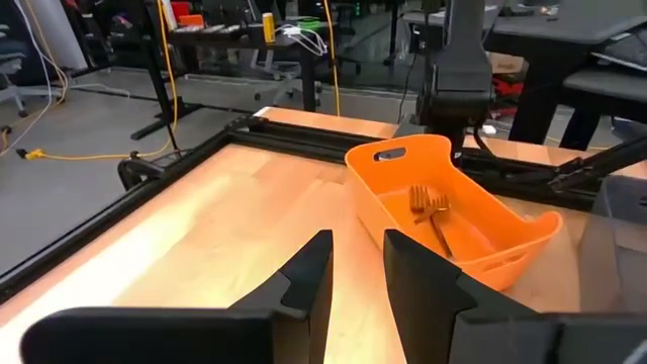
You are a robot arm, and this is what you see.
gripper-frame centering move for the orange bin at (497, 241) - right 0.173m; down 0.121m
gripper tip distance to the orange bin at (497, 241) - 0.300m
